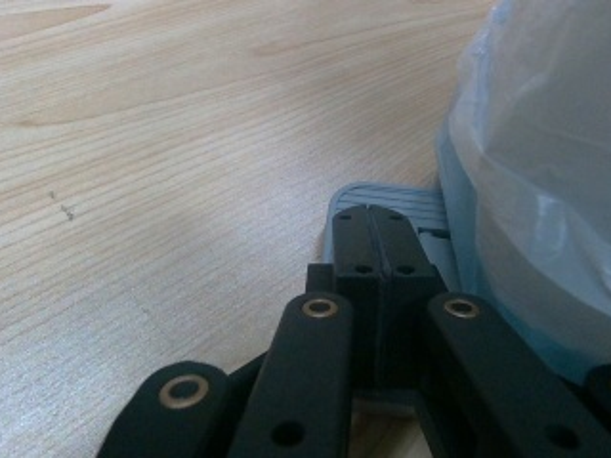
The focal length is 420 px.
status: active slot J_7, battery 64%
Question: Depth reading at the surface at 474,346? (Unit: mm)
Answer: 62 mm.

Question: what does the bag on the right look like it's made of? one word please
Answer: plastic

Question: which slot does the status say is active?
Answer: slot J_7

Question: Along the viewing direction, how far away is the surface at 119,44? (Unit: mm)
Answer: 169 mm.

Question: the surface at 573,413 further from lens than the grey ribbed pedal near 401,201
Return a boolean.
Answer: False

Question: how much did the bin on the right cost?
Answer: i can't tell what it cost from a photo.

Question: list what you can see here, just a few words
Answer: black gripper, bin with a liner and pedal, wood-look surface

